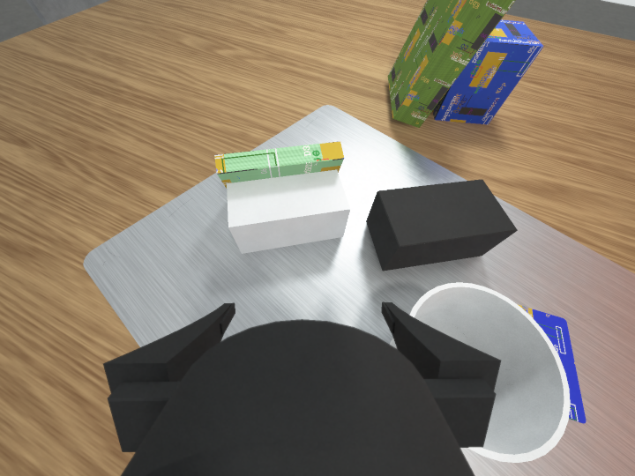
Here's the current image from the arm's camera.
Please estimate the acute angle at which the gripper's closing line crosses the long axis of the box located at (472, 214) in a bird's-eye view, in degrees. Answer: 9°.
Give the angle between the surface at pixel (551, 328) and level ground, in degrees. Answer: 0°.
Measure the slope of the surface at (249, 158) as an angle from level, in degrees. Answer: 19°.
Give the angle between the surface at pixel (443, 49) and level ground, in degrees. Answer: 90°.
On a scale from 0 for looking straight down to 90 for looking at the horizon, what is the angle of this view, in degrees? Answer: 30°.
